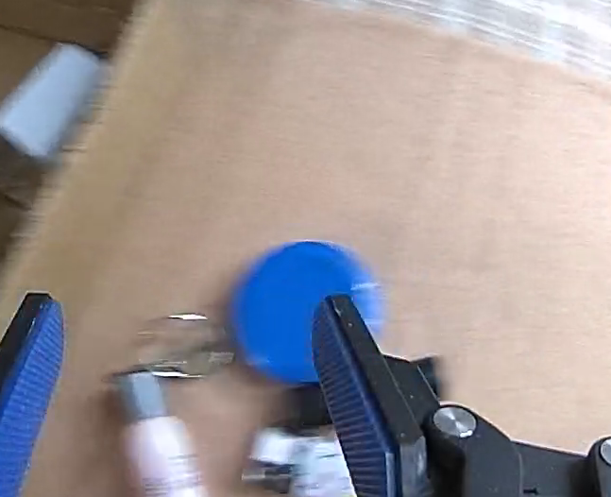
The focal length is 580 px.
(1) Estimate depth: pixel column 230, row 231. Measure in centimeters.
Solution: It's 22.1 cm away.
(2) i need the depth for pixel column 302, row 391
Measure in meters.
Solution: I'd estimate 0.201 m.
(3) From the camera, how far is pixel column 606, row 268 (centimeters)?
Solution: It's roughly 20.8 cm from the lens.
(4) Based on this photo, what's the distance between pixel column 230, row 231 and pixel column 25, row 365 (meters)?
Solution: About 0.136 m, straight-line.
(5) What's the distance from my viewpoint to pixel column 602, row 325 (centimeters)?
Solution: It's about 20.3 cm away.
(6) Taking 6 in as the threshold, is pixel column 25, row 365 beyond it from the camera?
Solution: no
